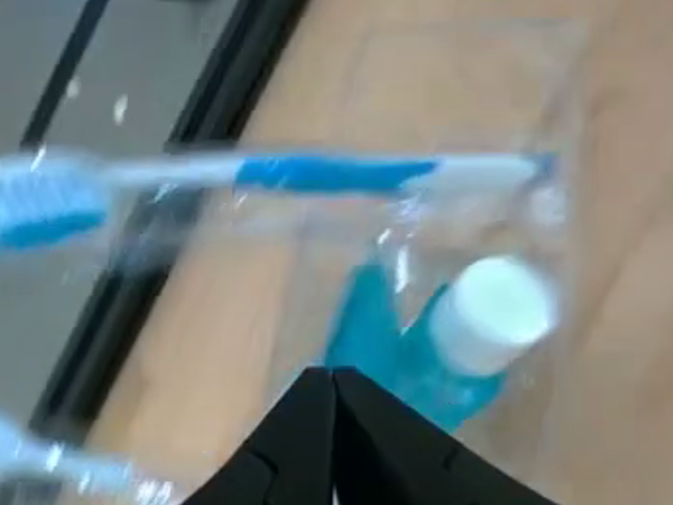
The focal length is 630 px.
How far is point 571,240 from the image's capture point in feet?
0.72

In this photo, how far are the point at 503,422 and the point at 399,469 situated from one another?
0.513 ft

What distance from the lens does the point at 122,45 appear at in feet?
4.45

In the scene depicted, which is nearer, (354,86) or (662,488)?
(662,488)

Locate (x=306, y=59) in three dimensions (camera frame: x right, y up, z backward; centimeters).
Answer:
(-1.3, 8.1, -26.7)

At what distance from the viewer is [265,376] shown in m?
0.25

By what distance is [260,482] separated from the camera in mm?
65

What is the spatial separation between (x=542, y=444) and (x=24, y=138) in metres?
1.58

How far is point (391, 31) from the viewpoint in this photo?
255 mm

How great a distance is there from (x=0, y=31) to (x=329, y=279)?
172.7cm

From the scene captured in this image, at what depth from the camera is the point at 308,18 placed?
0.887ft

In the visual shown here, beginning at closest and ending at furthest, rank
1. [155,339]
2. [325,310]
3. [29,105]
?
[325,310] → [155,339] → [29,105]

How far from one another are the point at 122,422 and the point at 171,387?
3.0 cm

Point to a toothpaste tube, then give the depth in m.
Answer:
(457, 322), 0.143 m

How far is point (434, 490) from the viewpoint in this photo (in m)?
0.07

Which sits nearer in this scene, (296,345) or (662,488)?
(662,488)

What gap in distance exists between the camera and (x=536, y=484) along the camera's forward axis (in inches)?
8.18

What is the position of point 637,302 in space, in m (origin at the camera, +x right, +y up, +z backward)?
(0.094, -0.016, -0.208)
